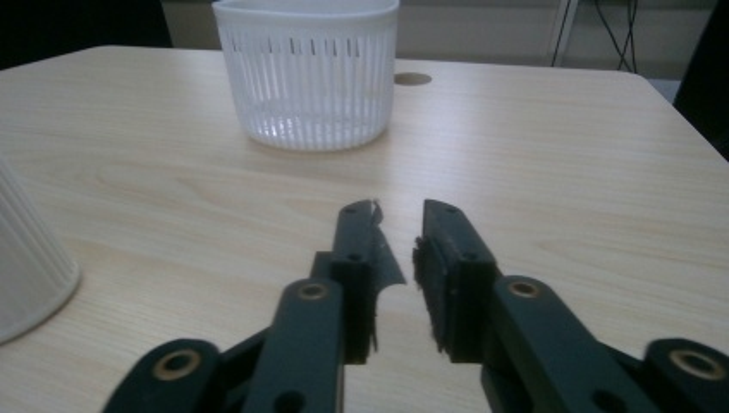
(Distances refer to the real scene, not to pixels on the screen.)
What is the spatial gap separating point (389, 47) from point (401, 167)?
0.272 ft

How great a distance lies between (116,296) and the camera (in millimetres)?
174

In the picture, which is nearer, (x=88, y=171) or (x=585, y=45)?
(x=88, y=171)

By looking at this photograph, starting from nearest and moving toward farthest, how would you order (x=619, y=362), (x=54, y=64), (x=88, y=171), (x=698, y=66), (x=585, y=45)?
(x=619, y=362) → (x=88, y=171) → (x=54, y=64) → (x=698, y=66) → (x=585, y=45)

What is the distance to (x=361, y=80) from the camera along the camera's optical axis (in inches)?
9.76

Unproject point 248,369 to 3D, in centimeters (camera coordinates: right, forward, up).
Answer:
(-2.0, 6.6, -2.9)

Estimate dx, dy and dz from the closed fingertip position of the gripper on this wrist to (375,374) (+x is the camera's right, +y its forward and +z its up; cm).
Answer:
(-0.4, 2.7, -5.6)

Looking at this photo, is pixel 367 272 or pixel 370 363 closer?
pixel 367 272

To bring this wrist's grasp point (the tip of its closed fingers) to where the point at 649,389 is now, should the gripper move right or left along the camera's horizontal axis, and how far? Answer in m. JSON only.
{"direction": "right", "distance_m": 0.035}

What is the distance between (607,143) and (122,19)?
1584mm

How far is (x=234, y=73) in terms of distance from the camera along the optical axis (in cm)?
26.6

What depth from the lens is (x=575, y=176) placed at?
0.247m

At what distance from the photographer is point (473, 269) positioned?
7.5cm

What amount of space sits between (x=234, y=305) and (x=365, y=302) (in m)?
0.113

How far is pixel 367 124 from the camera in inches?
10.79

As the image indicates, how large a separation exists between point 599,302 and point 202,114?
34.6 cm

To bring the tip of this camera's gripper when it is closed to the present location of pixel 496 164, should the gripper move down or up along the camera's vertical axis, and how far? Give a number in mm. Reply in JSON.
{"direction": "up", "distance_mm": 36}

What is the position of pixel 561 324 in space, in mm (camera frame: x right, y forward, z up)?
(32, 61, -19)

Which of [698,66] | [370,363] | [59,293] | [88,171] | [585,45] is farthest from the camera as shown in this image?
[585,45]

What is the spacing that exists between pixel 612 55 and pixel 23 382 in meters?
1.745

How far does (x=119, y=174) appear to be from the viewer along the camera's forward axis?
267mm

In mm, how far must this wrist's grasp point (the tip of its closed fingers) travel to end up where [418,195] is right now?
125

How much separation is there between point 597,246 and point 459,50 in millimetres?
1528

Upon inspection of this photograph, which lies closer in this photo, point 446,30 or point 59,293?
point 59,293

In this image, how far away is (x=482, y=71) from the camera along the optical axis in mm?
437

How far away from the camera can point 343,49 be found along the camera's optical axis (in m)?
0.230

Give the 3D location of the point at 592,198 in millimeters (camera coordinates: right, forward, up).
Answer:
(138, 225, 5)
